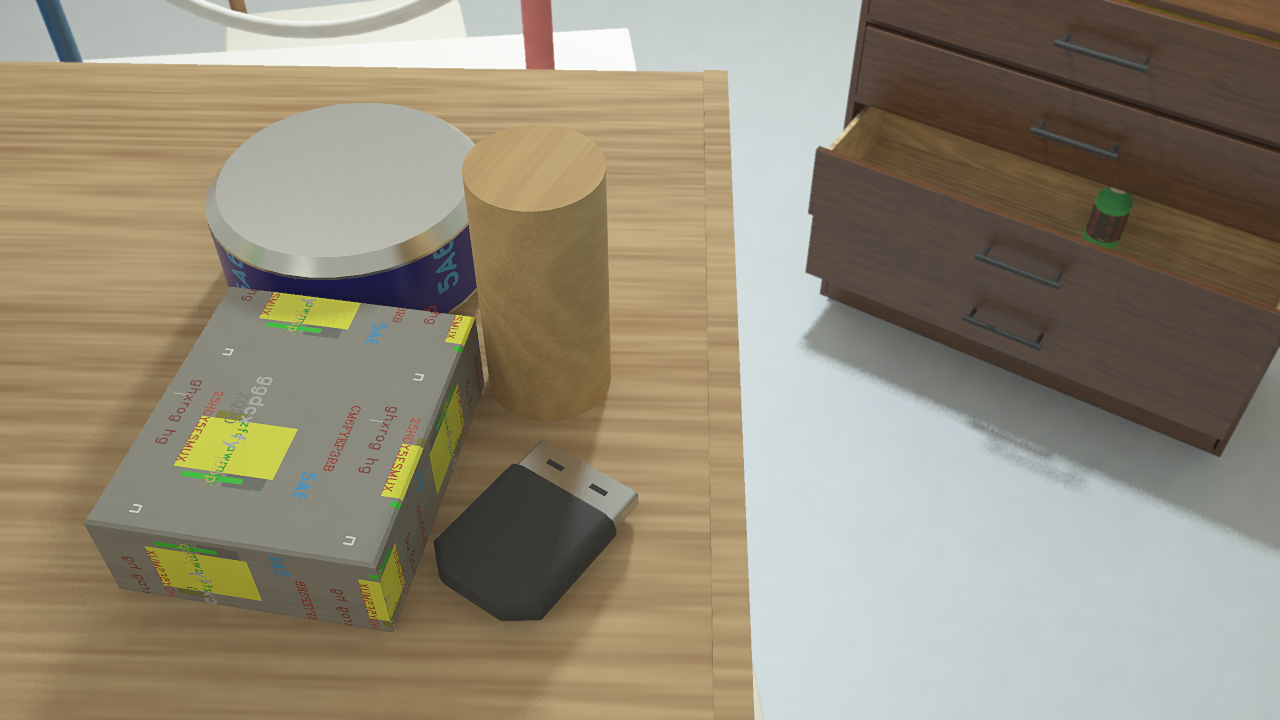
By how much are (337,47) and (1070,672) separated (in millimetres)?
1374

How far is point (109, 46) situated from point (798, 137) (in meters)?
1.766

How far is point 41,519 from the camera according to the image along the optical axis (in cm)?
31.8

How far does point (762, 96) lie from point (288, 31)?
2.073 metres

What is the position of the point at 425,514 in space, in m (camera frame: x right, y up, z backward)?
(-0.055, -0.039, -0.307)

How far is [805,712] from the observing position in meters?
1.775

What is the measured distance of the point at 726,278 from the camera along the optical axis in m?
0.383

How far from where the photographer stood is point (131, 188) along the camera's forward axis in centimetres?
41.7

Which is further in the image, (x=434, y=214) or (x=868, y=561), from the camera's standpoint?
(x=868, y=561)

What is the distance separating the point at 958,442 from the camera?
84.25 inches

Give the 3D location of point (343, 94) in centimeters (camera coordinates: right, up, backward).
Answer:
(-11.3, 10.1, -45.7)

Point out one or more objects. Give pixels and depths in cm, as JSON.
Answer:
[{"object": "box", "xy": [295, 459], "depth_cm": 29.5}, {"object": "can", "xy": [348, 209], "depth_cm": 35.3}]

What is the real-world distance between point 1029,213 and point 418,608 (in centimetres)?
195.2

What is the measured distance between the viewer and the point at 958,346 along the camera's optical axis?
2.278 metres

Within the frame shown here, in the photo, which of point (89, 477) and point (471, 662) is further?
point (89, 477)

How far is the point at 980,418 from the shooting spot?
2.180m

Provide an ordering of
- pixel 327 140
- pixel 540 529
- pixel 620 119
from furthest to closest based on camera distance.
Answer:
pixel 620 119 → pixel 327 140 → pixel 540 529

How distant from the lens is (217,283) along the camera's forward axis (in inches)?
15.06
